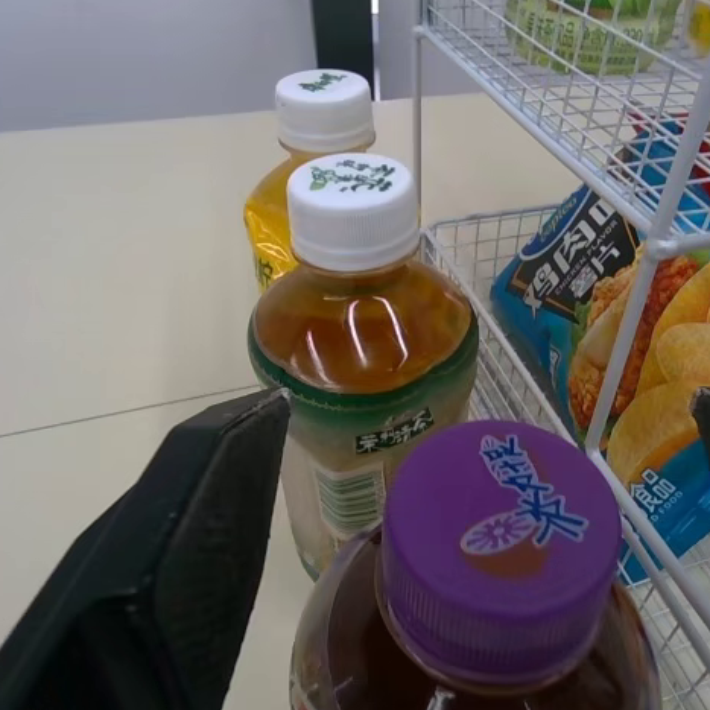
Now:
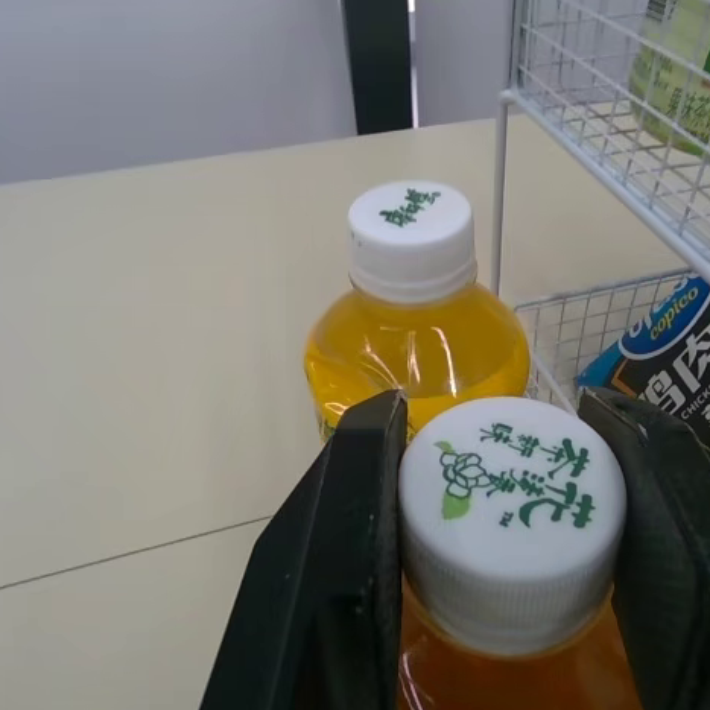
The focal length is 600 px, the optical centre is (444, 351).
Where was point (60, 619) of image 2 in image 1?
[27, 461]
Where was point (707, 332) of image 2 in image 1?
[578, 227]
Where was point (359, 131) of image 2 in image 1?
hidden
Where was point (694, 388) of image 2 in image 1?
[565, 270]
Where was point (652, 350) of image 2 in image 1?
[541, 249]
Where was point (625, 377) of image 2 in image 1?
[520, 275]
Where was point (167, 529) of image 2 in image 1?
[125, 400]
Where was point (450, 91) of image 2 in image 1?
[410, 79]
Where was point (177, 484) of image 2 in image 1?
[135, 367]
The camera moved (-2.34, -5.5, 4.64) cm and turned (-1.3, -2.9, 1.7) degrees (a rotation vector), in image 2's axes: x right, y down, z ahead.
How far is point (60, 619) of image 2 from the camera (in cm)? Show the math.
Match in image 1: (27, 461)
Lens distortion: too large to triangulate
Depth by eye ≈ 22.8 cm
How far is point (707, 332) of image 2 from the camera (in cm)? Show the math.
Match in image 1: (578, 227)
Lens distortion: small
Without the rotation = (578, 227) rotated by (1.3, 2.9, -1.7) degrees = (607, 207)
Disparity in y = 207 - 332 = -125 px
Pixels from centre = 207 - 351 = -144 px
Depth = (focal length * move down - pixels from centre * move ahead) / disparity = (600 * (-5.5) - (-144) * 4.64) / (-125) = (-3300 - (-668.16)) / (-125) = -2631.84 / (-125) = 21.1 cm
